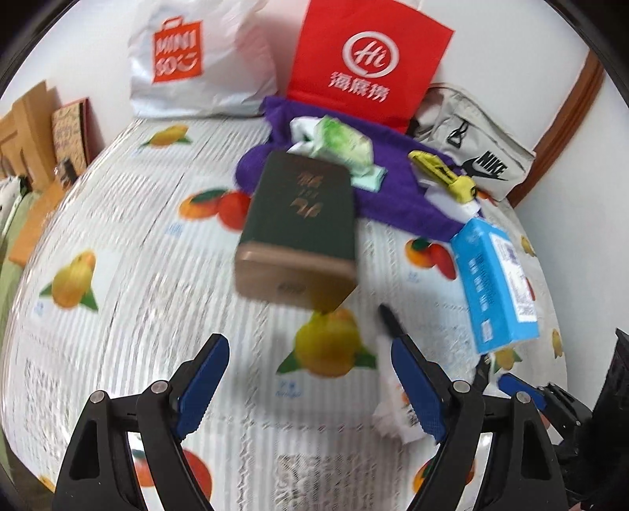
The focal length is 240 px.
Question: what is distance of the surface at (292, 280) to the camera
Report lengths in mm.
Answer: ~155mm

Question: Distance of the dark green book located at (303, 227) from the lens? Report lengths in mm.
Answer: ~154mm

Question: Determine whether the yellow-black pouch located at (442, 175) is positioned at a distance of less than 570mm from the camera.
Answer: yes

